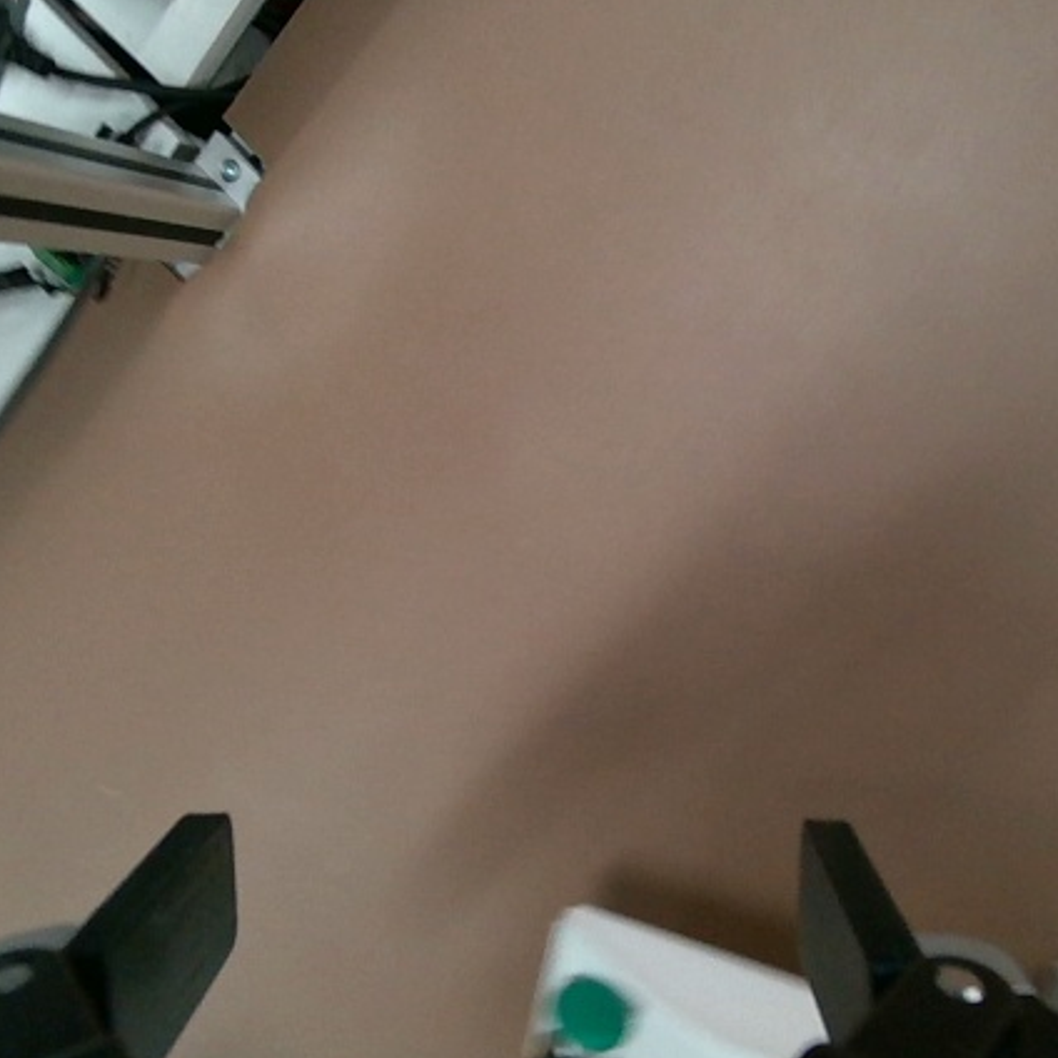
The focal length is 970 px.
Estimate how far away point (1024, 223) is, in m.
0.422
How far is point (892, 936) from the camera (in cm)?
11.5
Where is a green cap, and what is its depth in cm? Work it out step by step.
Pixel: (592, 1011)
Edges: (557, 997), (626, 1031)
Size in the image = √((626 − 557)² + (1031 − 997)²) = 77 px
Real size ≈ 3.5 cm
Depth = focal length × real size / size in the image = 970 × 3.5 / 77 = 44.1 cm
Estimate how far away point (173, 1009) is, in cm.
12.8
